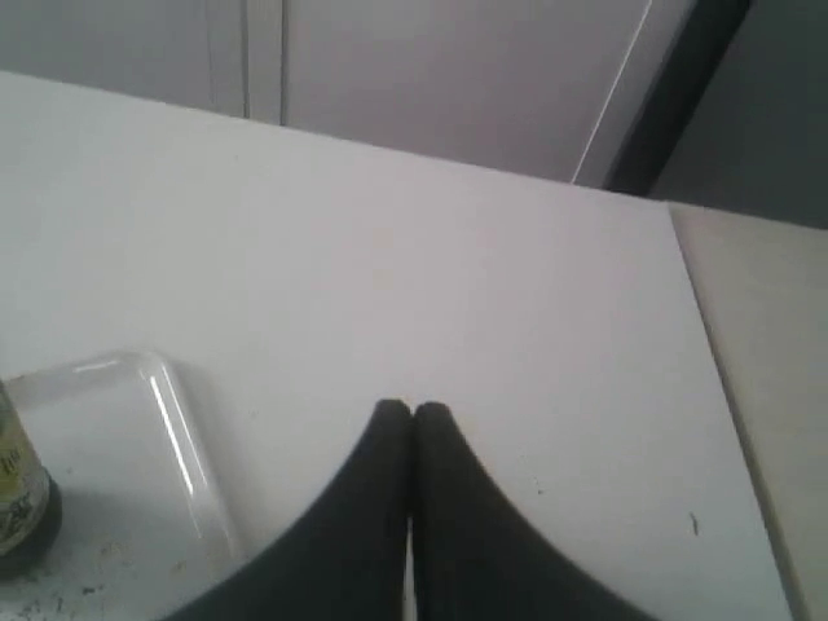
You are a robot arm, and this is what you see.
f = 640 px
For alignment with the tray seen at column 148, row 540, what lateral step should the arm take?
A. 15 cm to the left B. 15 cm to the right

A

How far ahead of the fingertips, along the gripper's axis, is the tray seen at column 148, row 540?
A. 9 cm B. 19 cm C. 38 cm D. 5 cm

B

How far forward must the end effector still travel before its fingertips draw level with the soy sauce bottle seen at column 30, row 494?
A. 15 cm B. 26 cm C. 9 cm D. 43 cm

A

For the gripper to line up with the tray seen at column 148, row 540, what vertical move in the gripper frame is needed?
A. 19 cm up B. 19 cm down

B

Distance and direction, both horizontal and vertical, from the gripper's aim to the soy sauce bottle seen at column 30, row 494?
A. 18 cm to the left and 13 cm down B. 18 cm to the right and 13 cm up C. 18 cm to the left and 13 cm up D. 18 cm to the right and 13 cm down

A

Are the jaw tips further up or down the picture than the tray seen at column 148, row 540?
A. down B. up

B

